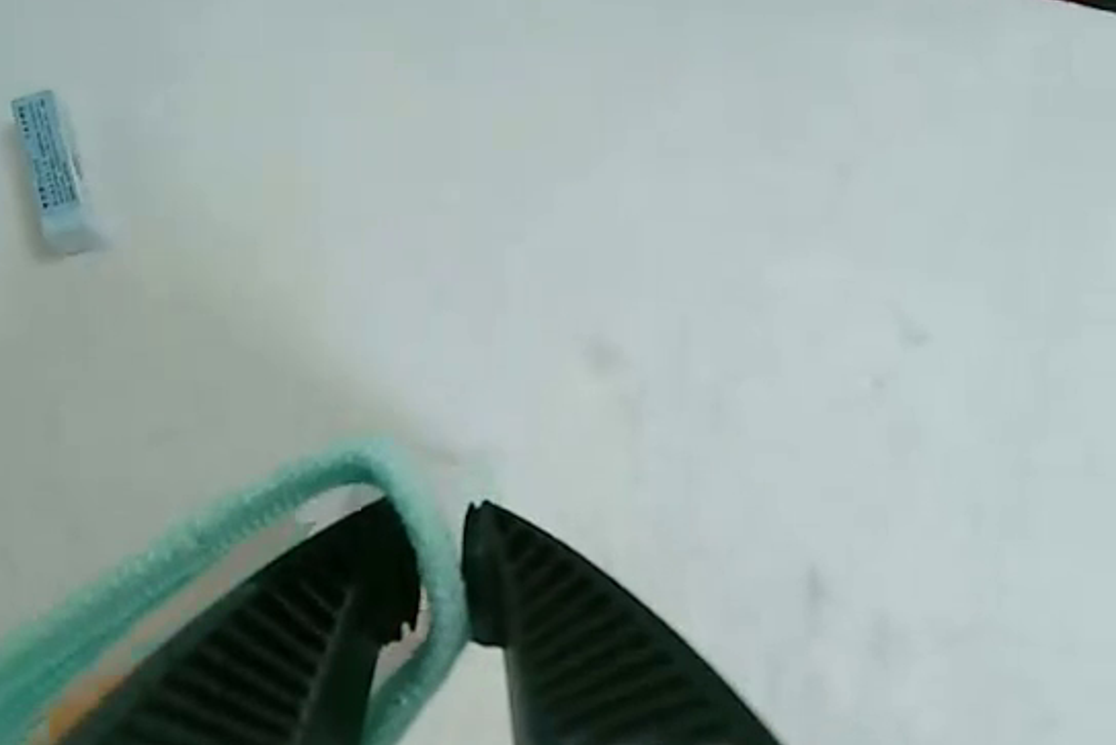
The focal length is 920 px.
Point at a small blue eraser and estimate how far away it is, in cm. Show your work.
Pixel: (52, 171)
Endpoints: (31, 95), (75, 253)
Size in pixels = sqrt((75 - 31)^2 + (253 - 95)^2) = 164 px
True size: about 6.3 cm
Depth = focal length * true size / size in pixels = 920 * 6.3 / 164 = 35.3 cm
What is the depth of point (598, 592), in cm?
11.3
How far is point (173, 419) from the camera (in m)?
0.327
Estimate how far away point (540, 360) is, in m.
0.332
